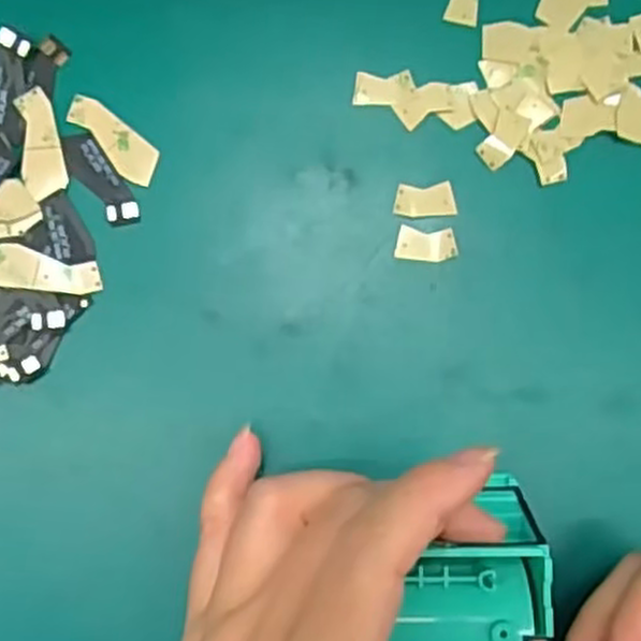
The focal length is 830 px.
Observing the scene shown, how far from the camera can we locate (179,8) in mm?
293

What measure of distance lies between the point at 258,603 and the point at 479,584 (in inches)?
2.50

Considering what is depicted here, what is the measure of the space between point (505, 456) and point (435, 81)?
0.424 ft

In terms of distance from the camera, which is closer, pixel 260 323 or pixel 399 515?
pixel 399 515

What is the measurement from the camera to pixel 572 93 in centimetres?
28.3

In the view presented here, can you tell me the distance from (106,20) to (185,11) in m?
0.027

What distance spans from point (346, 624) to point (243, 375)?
0.103 metres

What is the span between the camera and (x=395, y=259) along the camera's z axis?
0.279 metres

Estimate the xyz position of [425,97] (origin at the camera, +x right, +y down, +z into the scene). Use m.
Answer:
(0.036, -0.076, 0.284)

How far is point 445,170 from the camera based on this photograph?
0.282 meters

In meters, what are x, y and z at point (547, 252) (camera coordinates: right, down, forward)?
(0.076, -0.023, 0.278)

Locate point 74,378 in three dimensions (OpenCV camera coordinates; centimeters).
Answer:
(-8.2, 1.9, 27.6)

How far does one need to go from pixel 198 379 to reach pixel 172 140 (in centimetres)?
8.2

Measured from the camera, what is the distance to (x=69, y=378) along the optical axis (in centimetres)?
27.6

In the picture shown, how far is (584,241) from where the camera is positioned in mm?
278

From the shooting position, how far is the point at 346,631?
0.193 m

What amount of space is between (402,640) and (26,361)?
0.149 m

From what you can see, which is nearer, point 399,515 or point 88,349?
point 399,515

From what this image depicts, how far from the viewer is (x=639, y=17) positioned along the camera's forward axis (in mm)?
286

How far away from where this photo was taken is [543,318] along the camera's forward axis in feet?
0.898
